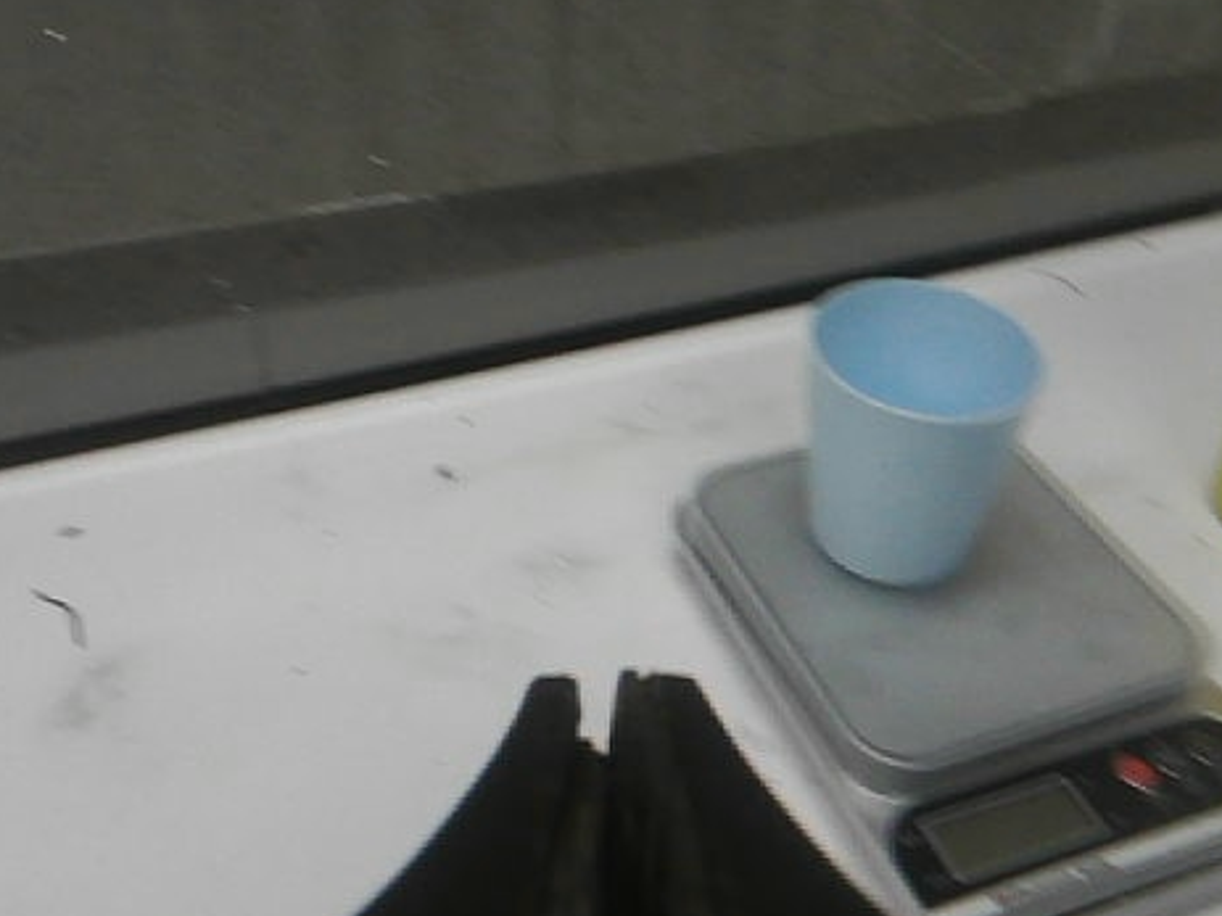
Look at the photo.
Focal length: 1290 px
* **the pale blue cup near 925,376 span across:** 6.3 centimeters
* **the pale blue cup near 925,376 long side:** 10.3 centimeters
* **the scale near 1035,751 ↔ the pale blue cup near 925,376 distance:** 13.0 centimeters
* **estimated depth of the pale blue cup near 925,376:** 45.1 centimeters
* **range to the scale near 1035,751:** 41.5 centimeters
